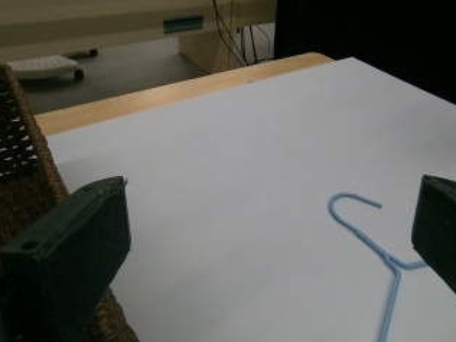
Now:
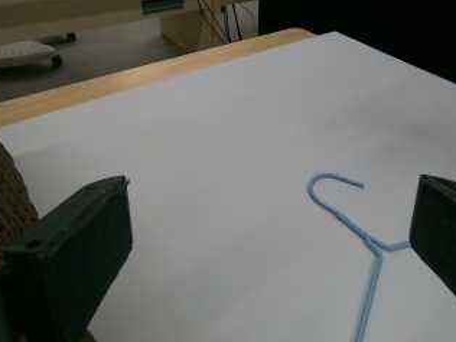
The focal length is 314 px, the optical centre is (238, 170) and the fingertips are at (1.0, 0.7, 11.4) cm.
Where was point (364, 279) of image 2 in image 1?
[383, 295]
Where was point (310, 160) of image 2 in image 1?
[329, 180]
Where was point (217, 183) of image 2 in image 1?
[241, 198]
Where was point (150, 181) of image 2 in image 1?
[178, 192]
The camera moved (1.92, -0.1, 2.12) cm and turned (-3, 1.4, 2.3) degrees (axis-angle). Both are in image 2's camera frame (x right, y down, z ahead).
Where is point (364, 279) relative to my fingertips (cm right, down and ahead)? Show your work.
Same point in image 1: (383, 295)
Lens distortion: small
With the camera's turn undone = (383, 295) rotated by (3, -1.4, -2.3) degrees = (376, 270)
Parallax in x = 376 - 364 = 12 px
Pixels from centre = 376 - 238 = 138 px
Depth = (focal length × move right - pixels from centre × move ahead) / parallax = (314 × 1.92 - 138 × 2.12) / 12 = (602.88 - 292.56) / 12 = 310.32 / 12 = 25.9 cm
Right of the camera ≈ 10.5 cm
Down from the camera ≈ 9.0 cm
Offset = (right, down, depth) - fingertips = (10.5, 9.0, 25.9) - (1.0, 0.7, 11.4) = (9.5, 8.3, 14.5) cm
If I closed now, would that point be between the fingertips? no
